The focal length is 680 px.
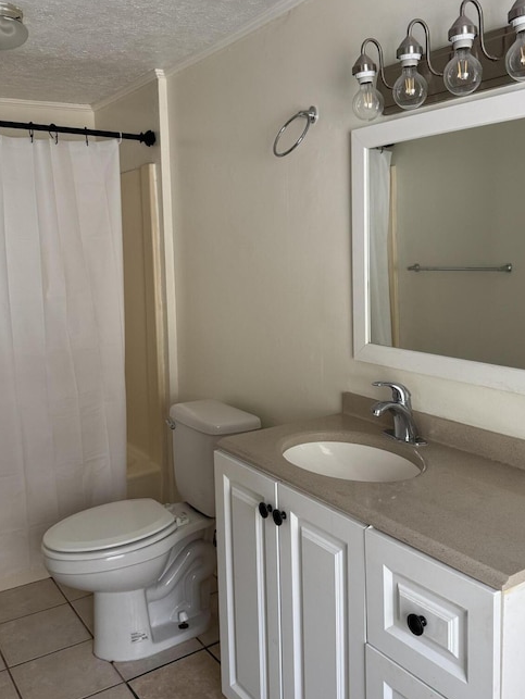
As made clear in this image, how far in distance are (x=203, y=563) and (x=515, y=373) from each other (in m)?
1.48

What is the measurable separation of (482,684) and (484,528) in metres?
0.26

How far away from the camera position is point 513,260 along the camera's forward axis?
1552mm

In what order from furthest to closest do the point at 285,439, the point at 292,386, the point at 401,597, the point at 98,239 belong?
the point at 98,239
the point at 292,386
the point at 285,439
the point at 401,597

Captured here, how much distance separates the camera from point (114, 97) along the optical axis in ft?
10.8

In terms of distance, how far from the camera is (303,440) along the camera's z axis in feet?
6.17

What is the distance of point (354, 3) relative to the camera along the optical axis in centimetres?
189

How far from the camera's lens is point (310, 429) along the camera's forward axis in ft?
6.32

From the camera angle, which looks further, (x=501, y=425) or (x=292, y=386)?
(x=292, y=386)

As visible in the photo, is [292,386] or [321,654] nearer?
[321,654]

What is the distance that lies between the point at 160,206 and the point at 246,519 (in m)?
1.69

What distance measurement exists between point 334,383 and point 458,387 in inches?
20.2

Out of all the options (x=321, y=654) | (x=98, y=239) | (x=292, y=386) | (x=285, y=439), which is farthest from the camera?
(x=98, y=239)

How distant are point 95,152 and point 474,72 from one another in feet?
6.06

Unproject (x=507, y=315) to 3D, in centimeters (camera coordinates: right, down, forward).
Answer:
(57, -8, 158)

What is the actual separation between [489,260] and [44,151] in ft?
6.32

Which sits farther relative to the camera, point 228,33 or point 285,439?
point 228,33

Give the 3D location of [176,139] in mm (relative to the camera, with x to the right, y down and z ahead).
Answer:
(-365, -894, 2885)

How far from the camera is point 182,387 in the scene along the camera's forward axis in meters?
3.07

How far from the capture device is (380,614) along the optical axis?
52.8 inches

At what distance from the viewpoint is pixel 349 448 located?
74.0 inches

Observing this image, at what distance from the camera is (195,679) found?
226 centimetres

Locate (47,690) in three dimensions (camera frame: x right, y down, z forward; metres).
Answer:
(-0.69, 1.09, 2.23)
